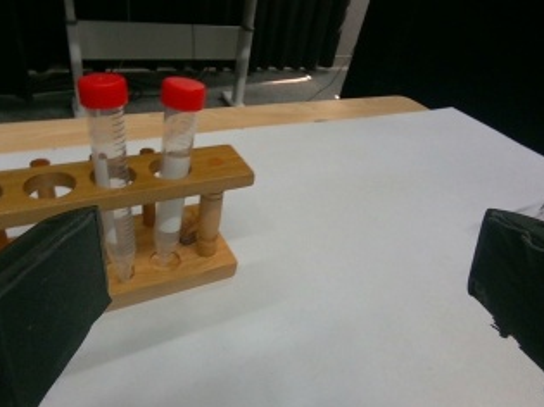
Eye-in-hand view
With pixel x increasing to the right, is the red cap located at (x=182, y=90)'s x-coordinate minus the image centre's x negative or positive?
=> Negative
If the red cap located at (x=182, y=90) were slid sideways to the nearer side edge of the photo, which edge would it reach, right or left?
=> Left
Dragging the wooden tube rack located at (x=14, y=194) to the right in the image: toward the centre or away from the centre?
=> Toward the centre
